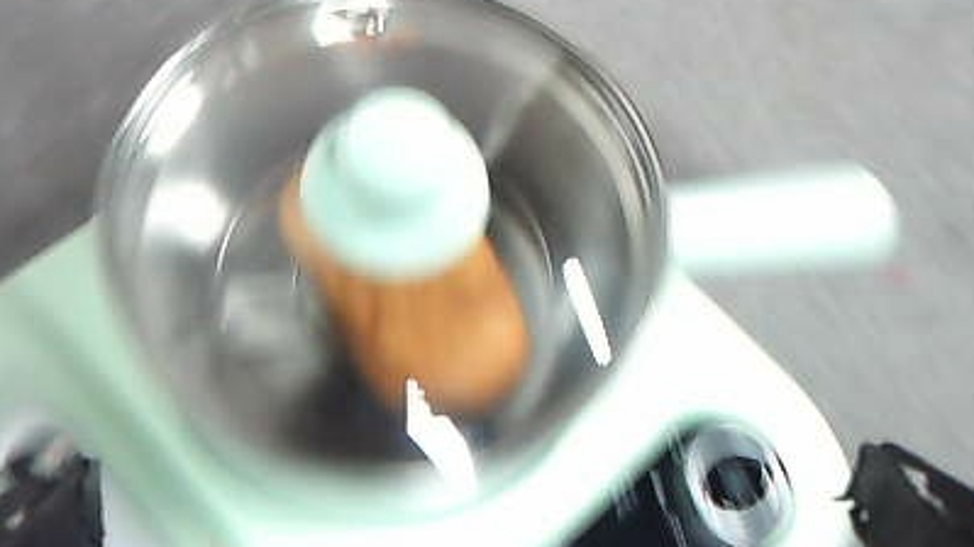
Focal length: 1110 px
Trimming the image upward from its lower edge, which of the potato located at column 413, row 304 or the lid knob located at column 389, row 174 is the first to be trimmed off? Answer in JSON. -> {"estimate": "the potato"}
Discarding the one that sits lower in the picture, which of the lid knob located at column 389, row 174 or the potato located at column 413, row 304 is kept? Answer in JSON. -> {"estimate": "the lid knob"}
